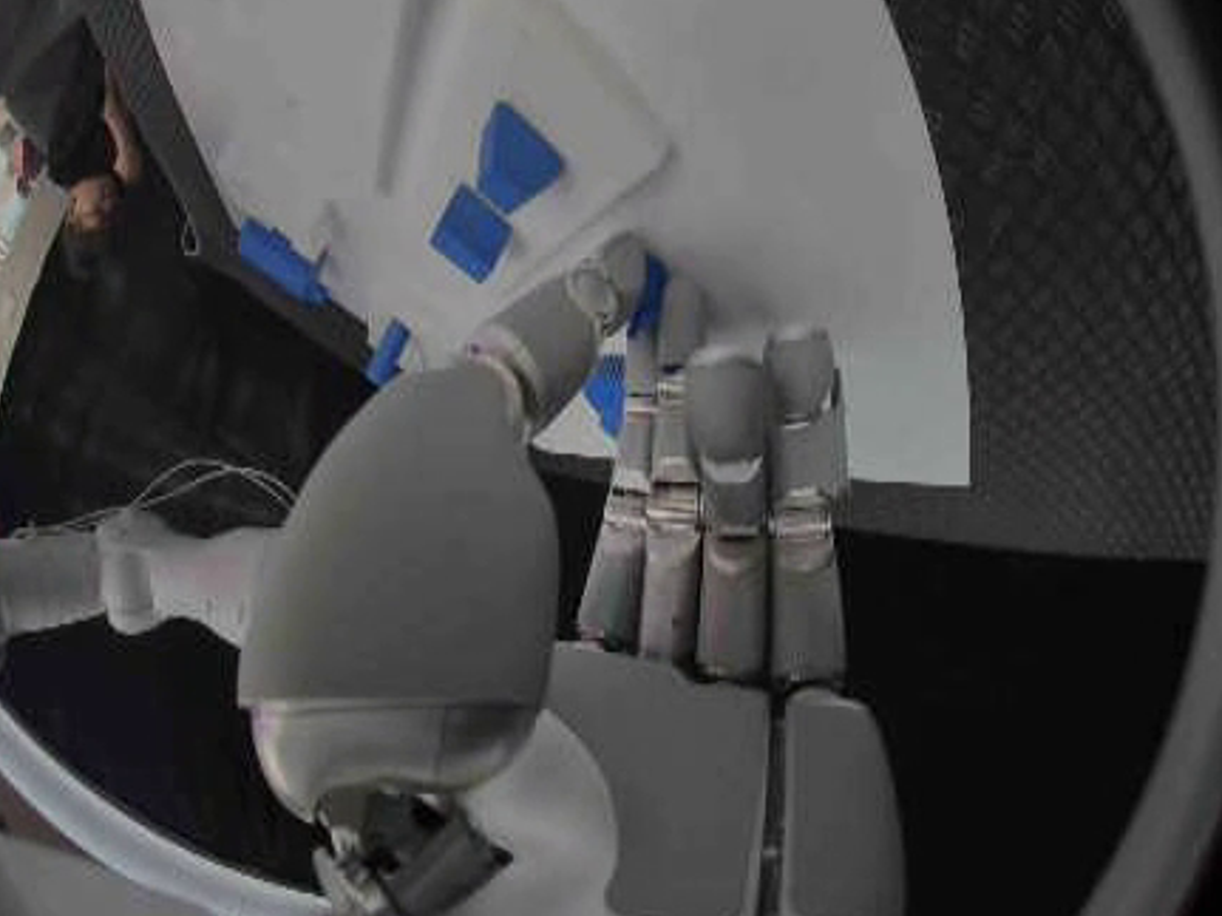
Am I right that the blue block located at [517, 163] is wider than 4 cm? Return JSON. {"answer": false}
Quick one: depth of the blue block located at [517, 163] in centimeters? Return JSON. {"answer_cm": 8.4}
